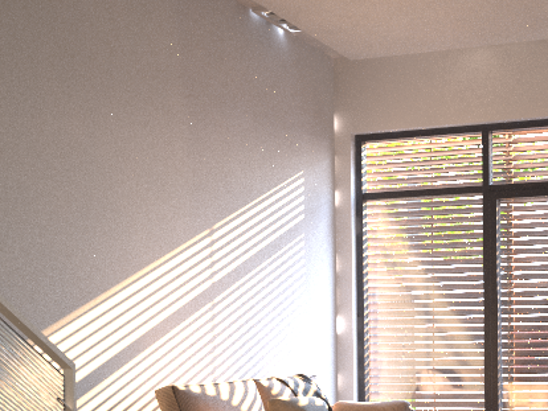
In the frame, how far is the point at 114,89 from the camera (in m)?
7.02

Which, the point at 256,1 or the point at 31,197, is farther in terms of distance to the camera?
the point at 256,1

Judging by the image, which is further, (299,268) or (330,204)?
(330,204)

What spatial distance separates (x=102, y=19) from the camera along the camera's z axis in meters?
6.96

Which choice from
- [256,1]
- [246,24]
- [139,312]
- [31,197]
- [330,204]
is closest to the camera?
[31,197]

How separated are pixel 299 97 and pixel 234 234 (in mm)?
1633

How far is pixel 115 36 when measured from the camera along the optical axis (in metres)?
7.07

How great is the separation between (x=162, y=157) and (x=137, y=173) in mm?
325

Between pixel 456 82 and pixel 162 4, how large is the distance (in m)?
2.97

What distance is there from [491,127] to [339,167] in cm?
132

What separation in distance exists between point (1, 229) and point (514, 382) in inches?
191

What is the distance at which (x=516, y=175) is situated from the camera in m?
9.48

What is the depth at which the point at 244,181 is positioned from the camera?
8.43 m

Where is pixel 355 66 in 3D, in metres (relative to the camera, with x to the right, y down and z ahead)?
(0.68, -1.14, 10.01)

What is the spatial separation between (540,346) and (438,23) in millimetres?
2678

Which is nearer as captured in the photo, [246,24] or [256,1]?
[256,1]

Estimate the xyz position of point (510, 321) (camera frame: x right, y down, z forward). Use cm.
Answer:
(191, 93, 936)

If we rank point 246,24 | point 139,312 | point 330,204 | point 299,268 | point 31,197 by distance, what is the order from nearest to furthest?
1. point 31,197
2. point 139,312
3. point 246,24
4. point 299,268
5. point 330,204

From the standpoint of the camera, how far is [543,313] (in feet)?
30.4

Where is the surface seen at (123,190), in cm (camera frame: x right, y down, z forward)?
(-87, -8, 702)

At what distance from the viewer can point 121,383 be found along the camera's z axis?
22.4 ft

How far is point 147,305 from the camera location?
281 inches

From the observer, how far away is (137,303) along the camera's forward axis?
23.1 feet
